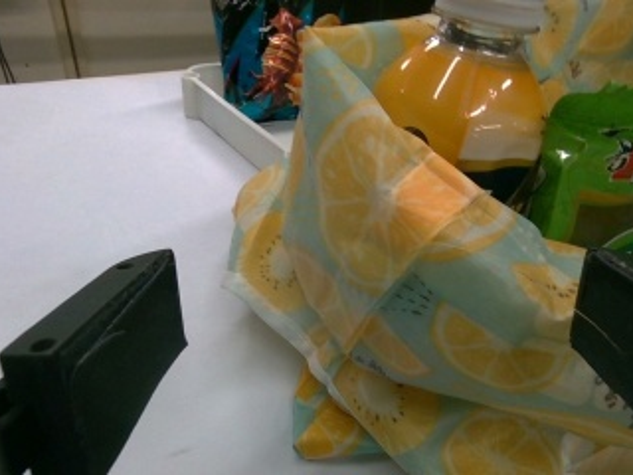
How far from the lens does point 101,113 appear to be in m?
0.38

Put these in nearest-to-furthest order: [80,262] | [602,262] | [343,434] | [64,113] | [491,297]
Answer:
[602,262], [491,297], [343,434], [80,262], [64,113]

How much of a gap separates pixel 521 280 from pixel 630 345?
35 mm

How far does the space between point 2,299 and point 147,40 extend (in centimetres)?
120.6

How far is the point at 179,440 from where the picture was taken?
0.17 metres

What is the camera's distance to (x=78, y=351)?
0.06 m

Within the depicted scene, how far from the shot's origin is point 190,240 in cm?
26.4

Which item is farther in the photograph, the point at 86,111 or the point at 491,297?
the point at 86,111

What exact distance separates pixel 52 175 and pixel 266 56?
186mm

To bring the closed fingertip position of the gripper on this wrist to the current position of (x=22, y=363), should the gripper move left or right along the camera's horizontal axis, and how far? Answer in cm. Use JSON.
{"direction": "left", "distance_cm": 5.4}

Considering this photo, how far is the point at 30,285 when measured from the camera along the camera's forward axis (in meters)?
0.23

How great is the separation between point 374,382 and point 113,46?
1314 millimetres

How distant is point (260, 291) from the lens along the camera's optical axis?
0.604 ft

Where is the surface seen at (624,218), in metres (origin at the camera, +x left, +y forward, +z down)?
(-0.102, 0.138, -0.006)

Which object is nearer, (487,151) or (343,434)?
(487,151)

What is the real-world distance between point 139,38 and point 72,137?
1030 millimetres

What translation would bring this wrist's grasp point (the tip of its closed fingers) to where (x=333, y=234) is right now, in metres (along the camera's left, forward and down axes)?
(0.009, 0.012, -0.008)

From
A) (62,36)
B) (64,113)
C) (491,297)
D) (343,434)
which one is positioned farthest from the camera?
(62,36)

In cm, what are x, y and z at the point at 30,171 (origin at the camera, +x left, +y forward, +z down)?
(19.8, 30.4, -4.6)

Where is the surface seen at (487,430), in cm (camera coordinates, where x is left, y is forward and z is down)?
(-6.1, 14.9, 6.8)

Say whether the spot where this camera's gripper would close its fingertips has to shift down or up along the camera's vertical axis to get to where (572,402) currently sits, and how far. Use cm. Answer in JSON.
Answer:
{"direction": "down", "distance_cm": 3.8}

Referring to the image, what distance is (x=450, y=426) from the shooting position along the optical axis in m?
0.15

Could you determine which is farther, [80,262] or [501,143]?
[80,262]

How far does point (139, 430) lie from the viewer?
17.3cm

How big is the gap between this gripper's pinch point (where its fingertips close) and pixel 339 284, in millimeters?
19

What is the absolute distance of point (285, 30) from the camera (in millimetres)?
357

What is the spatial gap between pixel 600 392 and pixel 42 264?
258 millimetres
